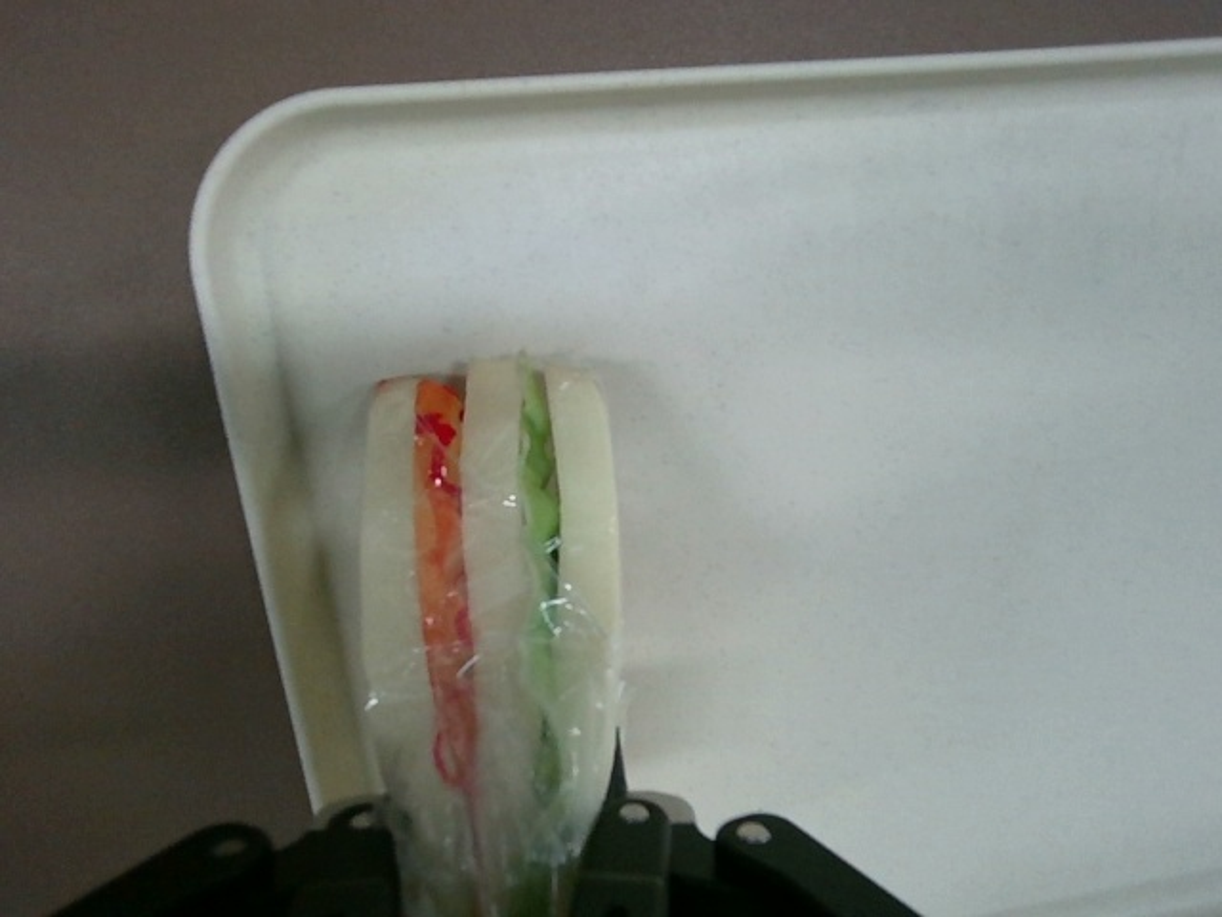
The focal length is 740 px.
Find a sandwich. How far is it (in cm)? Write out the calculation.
Location: (489, 530)
Edges: (361, 638), (617, 638)
Apparent size = 617 − 361 = 256 px
Actual size ≈ 4.2 cm
Depth = focal length × actual size / apparent size = 740 × 4.2 / 256 = 12.1 cm
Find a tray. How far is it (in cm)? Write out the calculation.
Location: (892, 306)
Edges: (705, 70), (713, 825)
Apparent size = √((713 − 705)² + (825 − 70)²) = 755 px
Actual size ≈ 19.9 cm
Depth = focal length × actual size / apparent size = 740 × 19.9 / 755 = 19.5 cm
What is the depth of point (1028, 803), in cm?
23.0
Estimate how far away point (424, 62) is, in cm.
16.0
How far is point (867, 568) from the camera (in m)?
0.20
